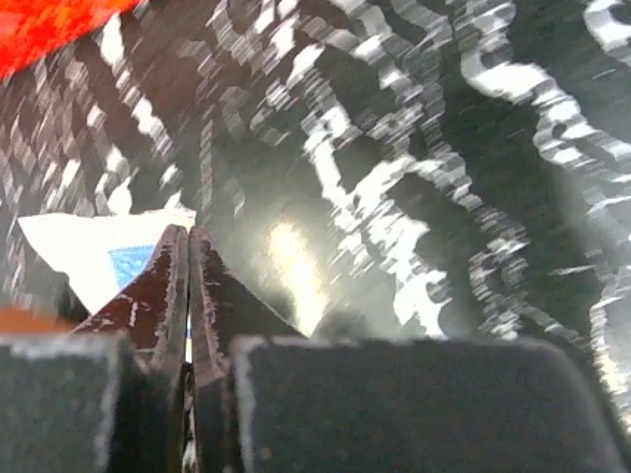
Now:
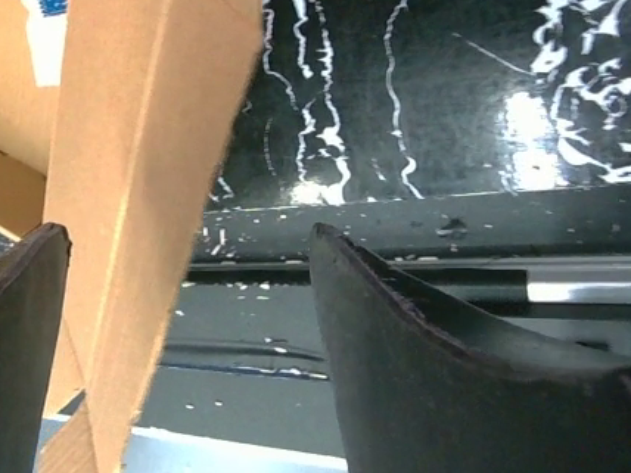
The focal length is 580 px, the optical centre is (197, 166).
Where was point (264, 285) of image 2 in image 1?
out of view
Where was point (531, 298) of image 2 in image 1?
out of view
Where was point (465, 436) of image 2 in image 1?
on the gripper
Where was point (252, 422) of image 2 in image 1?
out of view
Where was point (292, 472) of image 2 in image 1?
out of view
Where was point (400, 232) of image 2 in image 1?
out of view
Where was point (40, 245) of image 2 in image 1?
on the gripper
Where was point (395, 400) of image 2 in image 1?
on the gripper
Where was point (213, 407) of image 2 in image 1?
out of view
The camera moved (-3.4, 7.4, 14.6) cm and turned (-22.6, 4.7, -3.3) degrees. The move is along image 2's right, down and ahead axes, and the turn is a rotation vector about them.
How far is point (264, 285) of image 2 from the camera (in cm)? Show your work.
In image 1: out of view, so can't triangulate
Estimated depth ≈ 31.2 cm
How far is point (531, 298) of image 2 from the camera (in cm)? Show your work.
In image 1: out of view, so can't triangulate
Estimated depth ≈ 25.1 cm
